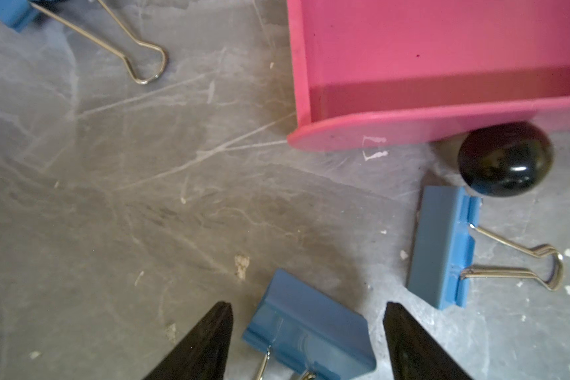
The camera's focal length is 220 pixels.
Q: Tell me the sideways distance I'd have to cover to line up with the pink dustpan.
A: Centering the tool tip on the pink dustpan calls for a sideways translation of 54 millimetres to the right.
Q: How far does the hand need to go straight ahead to be even with the pink dustpan?
A: The forward offset of the pink dustpan from the gripper's fingertips along the approach axis is 63 millimetres.
Q: I want to point straight at the pink dustpan. In my camera view, up or down?
A: In the camera picture, the jaws need to travel toward the pink dustpan by going up.
